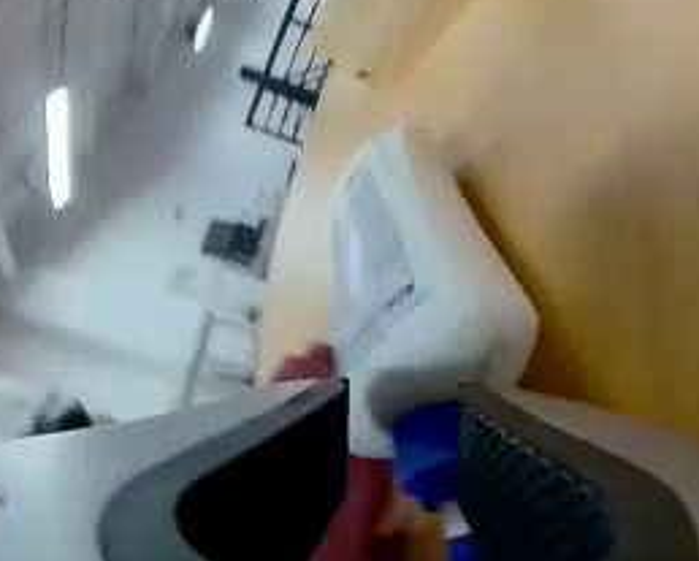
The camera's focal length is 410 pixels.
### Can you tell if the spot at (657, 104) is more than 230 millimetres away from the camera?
No

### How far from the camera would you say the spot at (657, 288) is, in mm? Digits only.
98

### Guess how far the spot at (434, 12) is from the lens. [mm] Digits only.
301

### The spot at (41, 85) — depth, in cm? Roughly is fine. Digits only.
312

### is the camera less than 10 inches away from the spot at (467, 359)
Yes

